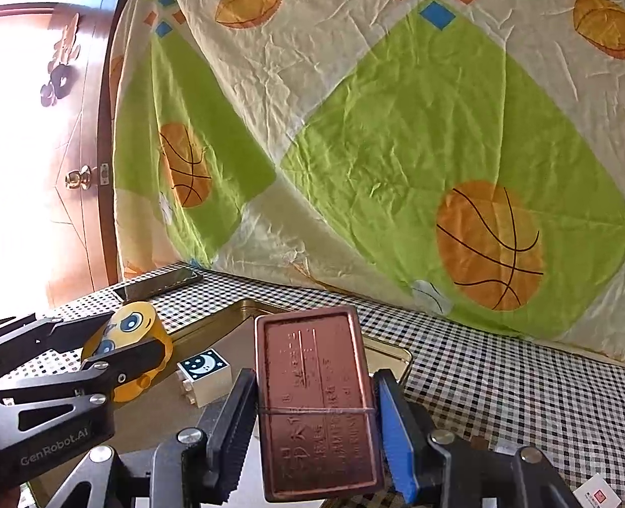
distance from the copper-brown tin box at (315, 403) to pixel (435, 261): 319 mm
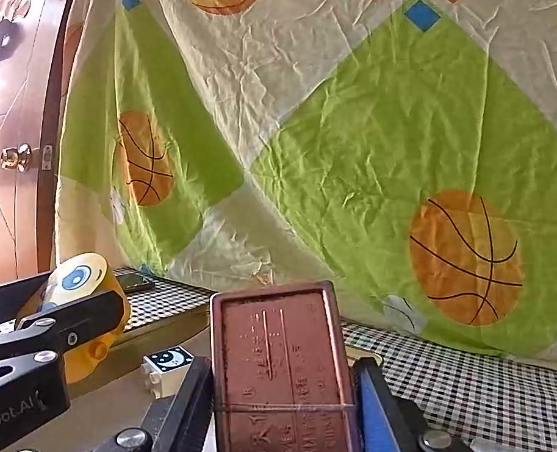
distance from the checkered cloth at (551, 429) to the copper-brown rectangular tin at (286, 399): 339 mm
